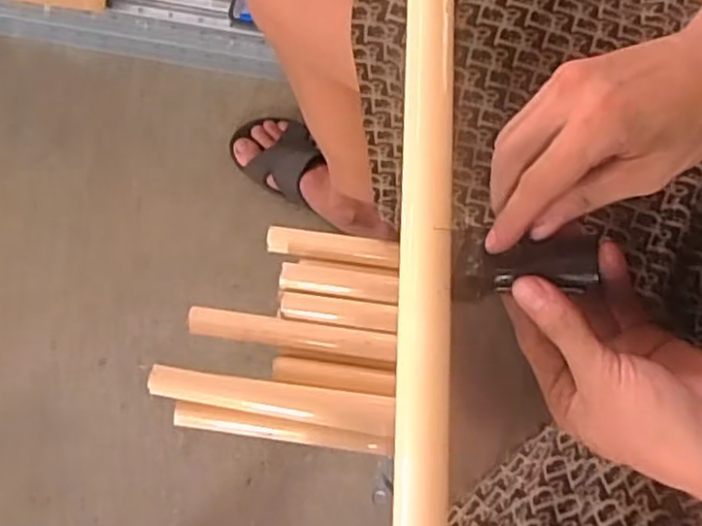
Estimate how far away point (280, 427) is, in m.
0.663
